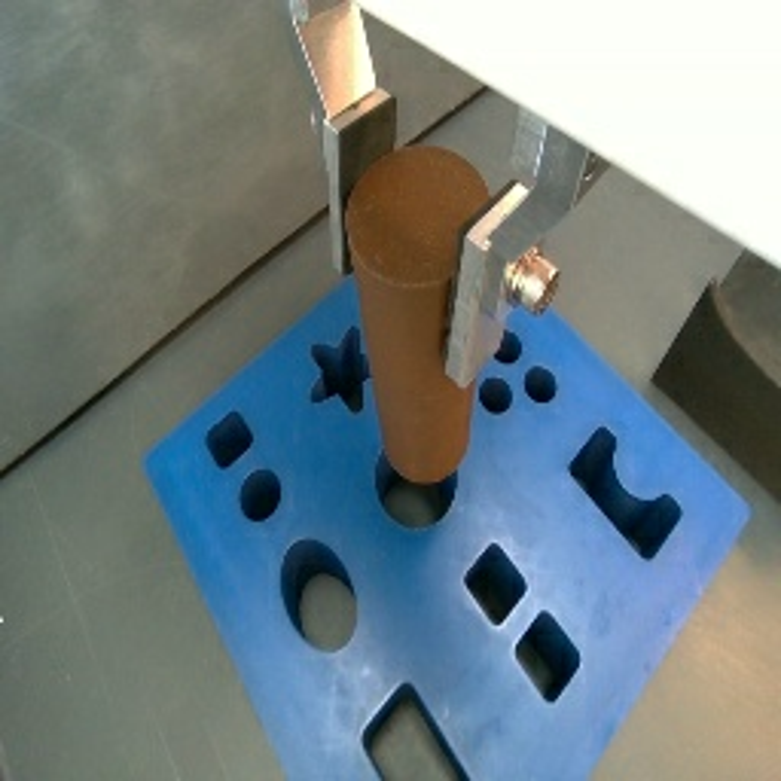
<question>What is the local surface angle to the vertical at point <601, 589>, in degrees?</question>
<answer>around 89°</answer>
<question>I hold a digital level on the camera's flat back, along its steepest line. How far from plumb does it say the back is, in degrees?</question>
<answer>around 58°</answer>
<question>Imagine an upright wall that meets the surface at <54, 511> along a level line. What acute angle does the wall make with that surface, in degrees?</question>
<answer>around 90°</answer>
